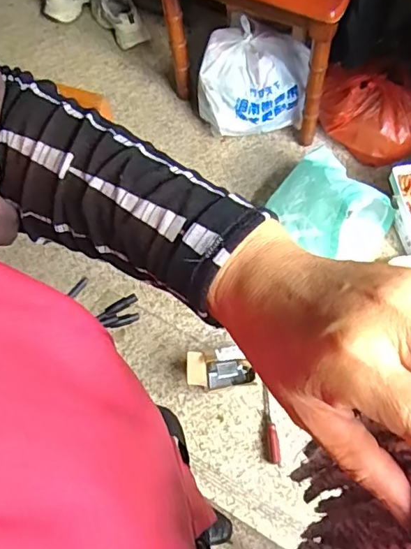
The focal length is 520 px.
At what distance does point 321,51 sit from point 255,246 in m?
1.024

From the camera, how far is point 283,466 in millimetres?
1028

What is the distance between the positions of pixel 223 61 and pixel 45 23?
2.369 feet

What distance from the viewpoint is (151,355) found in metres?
1.173

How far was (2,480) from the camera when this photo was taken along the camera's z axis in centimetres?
17.0

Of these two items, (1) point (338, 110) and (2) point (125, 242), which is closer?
(2) point (125, 242)

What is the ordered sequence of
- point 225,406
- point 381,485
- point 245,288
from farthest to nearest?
point 225,406
point 245,288
point 381,485

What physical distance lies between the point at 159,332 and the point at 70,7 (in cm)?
108.1

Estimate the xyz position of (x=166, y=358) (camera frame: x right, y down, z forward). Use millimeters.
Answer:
(-85, 191, 1170)

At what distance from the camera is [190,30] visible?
1.664m

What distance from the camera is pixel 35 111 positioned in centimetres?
28.8

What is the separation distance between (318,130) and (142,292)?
2.045 ft

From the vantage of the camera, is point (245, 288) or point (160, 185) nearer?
point (245, 288)

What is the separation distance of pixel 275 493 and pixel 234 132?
2.937 ft

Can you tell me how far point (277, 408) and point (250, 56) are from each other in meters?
0.830

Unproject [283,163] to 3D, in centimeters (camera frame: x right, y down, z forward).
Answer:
(21.3, -29.6, 138.6)

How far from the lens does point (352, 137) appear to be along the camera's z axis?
1279mm

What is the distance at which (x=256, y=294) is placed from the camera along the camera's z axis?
22.2 centimetres

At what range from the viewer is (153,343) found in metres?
1.185

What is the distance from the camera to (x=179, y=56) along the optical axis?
54.59 inches

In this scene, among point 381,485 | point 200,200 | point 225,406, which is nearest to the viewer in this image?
point 381,485

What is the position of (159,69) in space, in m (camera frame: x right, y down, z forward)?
(-0.129, -0.594, 1.554)

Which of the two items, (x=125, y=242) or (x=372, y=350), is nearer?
(x=372, y=350)
